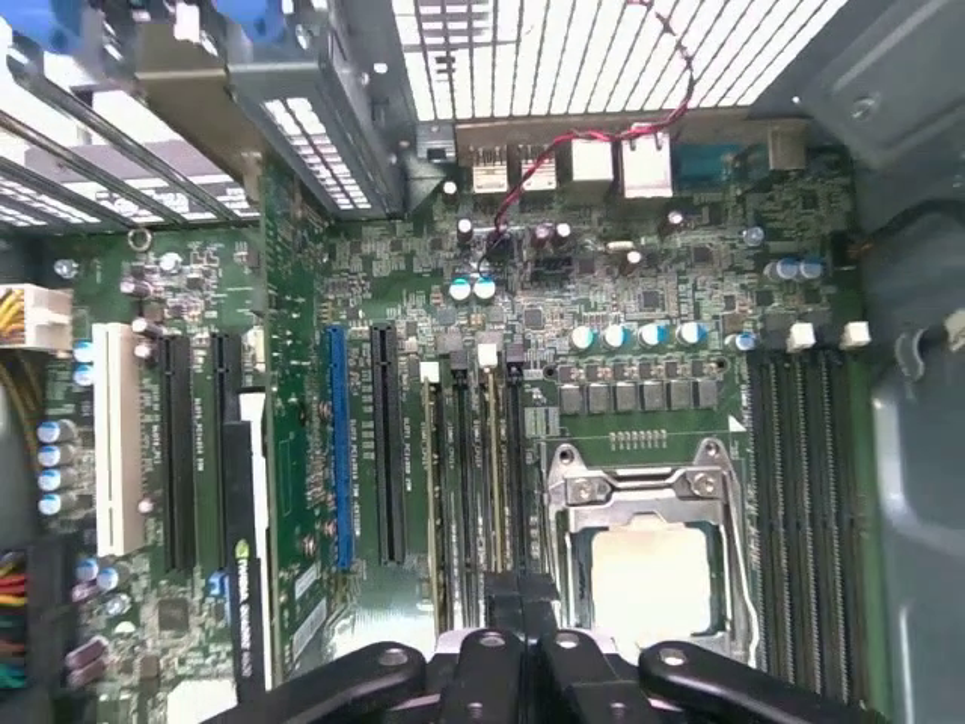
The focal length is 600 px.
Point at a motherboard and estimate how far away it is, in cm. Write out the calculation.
Position in the image: (356, 418)
Endpoints: (44, 448), (866, 419)
Size in pixels = √((866 − 44)² + (448 − 419)²) = 823 px
Real size ≈ 31.4 cm
Depth = focal length × real size / size in pixels = 600 × 31.4 / 823 = 22.9 cm
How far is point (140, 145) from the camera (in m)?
0.16
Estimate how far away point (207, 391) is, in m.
0.23
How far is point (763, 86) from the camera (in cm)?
18.4
